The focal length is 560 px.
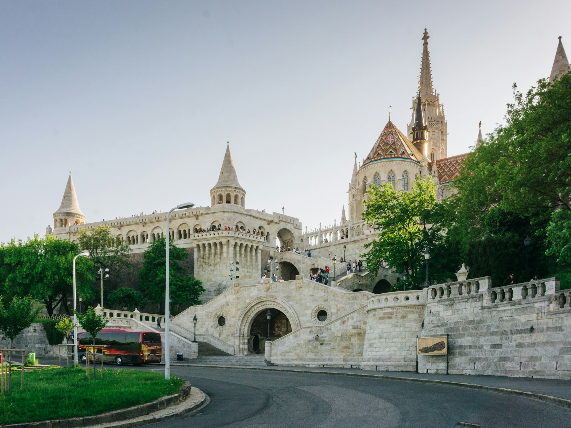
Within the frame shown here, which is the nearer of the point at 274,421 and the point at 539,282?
the point at 274,421

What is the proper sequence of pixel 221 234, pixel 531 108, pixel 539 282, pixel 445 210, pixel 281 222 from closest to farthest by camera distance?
1. pixel 539 282
2. pixel 531 108
3. pixel 445 210
4. pixel 221 234
5. pixel 281 222

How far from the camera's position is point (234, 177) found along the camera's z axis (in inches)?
2406

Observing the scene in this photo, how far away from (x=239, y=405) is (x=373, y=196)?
84.0 feet

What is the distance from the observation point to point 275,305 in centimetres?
3865

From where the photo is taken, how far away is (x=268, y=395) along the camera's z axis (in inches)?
632

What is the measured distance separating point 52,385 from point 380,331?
17.4m

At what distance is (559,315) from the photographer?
18.8 metres

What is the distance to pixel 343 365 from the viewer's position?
30067mm

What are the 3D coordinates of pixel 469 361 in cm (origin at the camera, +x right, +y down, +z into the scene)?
(721, 579, 2213)

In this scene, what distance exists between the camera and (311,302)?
36.6 meters

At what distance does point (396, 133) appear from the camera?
2750 inches

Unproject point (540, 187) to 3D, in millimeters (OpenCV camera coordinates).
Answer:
(10619, -1105, 23559)

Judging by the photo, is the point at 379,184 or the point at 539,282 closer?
the point at 539,282

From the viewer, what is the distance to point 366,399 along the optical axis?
1486 cm

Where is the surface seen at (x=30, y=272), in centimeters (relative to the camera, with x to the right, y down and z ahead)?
(-2075, 476, 4531)

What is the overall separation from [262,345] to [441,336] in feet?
70.7

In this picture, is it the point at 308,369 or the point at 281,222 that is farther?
the point at 281,222

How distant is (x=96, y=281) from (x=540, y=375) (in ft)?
151

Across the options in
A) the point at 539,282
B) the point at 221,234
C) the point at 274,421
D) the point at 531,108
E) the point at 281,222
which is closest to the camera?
the point at 274,421

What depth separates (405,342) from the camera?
88.2 ft

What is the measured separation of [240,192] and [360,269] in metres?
20.3

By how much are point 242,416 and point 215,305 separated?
2968 cm
